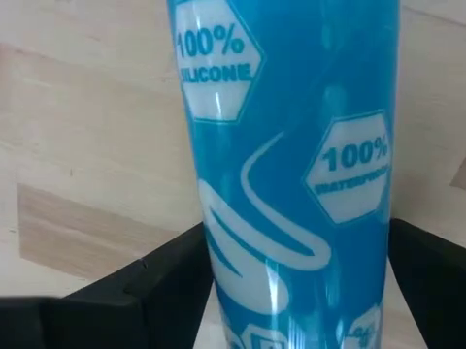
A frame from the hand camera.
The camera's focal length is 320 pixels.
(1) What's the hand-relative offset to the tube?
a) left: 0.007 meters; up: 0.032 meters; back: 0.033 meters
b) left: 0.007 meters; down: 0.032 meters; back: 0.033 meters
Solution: a) left: 0.007 meters; up: 0.032 meters; back: 0.033 meters
